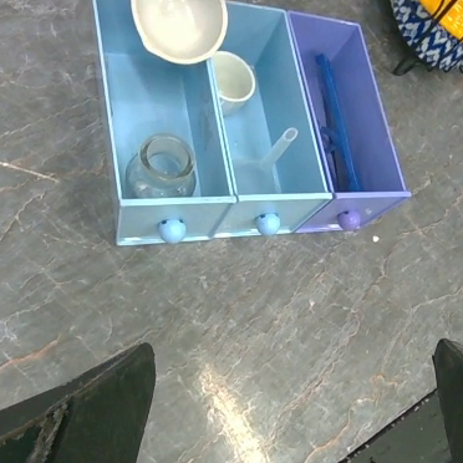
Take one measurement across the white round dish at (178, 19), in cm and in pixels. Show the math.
Physical size ≈ 5.9 cm
Opposite edges: (137, 28), (227, 28)
Size in the image = 227 - 137 = 90 px
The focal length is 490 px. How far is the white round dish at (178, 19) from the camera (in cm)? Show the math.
Depth = focal length × physical size / size in the image = 490 × 5.9 / 90 = 32.1 cm
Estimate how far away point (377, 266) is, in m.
0.459
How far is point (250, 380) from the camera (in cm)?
37.9
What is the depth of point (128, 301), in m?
0.355
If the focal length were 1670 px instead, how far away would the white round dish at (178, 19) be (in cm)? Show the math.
Depth = focal length × physical size / size in the image = 1670 × 5.9 / 90 = 109.5 cm
